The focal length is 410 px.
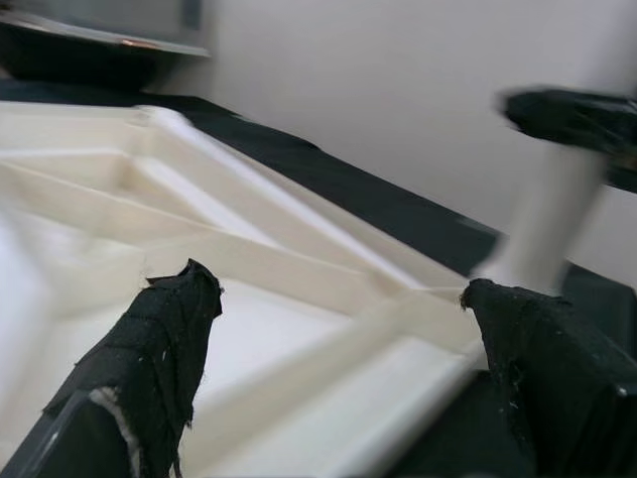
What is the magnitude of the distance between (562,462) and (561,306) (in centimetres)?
2.7

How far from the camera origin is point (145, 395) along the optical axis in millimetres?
65

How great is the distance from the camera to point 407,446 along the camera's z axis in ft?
0.655

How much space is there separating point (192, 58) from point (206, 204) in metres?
0.619

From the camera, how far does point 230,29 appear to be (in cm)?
78.8

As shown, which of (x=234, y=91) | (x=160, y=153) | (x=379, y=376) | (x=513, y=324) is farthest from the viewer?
(x=234, y=91)

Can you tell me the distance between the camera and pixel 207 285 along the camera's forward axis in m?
0.098

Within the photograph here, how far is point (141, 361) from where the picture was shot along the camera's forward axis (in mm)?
64

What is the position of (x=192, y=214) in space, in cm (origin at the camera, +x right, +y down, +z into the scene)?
(-10.7, -2.1, 35.3)

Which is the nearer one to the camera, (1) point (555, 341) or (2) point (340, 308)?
(1) point (555, 341)

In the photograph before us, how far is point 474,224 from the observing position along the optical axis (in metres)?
0.571

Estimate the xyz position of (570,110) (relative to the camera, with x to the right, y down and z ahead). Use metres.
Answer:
(0.111, -0.056, 0.180)

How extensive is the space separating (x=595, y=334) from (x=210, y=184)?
0.342 m

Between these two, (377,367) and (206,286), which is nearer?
(206,286)

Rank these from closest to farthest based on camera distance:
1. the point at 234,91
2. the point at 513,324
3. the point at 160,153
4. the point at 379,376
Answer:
the point at 513,324 → the point at 379,376 → the point at 160,153 → the point at 234,91

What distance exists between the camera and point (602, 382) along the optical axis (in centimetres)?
6.0

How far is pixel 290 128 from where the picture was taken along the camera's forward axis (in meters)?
0.764

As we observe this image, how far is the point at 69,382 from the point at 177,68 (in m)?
0.942

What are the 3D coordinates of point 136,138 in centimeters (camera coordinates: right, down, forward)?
(-18.5, -10.3, 42.5)

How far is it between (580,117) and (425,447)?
169mm

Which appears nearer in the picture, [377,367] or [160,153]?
[377,367]

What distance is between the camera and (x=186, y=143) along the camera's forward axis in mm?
396
